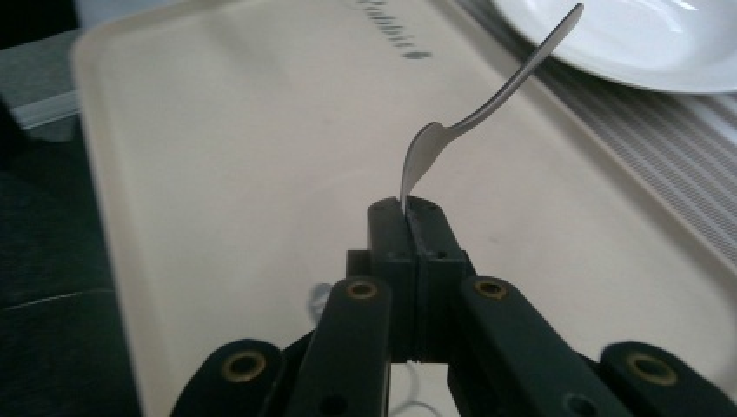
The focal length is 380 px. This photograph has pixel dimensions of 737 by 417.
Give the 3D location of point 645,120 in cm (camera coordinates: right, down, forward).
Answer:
(18.3, -5.8, 24.7)

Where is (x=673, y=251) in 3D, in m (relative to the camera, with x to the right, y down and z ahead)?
(0.161, 0.023, 0.197)

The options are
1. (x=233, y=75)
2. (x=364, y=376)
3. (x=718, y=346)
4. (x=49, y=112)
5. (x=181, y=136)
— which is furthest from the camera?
(x=49, y=112)

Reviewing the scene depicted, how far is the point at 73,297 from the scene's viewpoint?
187mm

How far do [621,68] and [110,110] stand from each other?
32.6 centimetres

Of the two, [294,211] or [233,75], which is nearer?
[294,211]

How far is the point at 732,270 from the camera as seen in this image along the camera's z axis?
182mm

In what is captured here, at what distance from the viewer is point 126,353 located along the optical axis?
178 millimetres

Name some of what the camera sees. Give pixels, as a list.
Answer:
- spoon (487, 105)

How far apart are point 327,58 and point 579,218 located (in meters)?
0.195

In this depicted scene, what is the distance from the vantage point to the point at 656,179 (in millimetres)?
224

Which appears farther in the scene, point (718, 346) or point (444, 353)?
point (718, 346)

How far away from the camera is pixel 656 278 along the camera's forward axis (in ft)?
0.625

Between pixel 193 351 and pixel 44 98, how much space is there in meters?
1.295

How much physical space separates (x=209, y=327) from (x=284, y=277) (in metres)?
0.041

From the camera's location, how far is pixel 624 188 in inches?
8.43

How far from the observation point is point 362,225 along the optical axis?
0.206 metres

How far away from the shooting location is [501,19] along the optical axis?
0.983ft
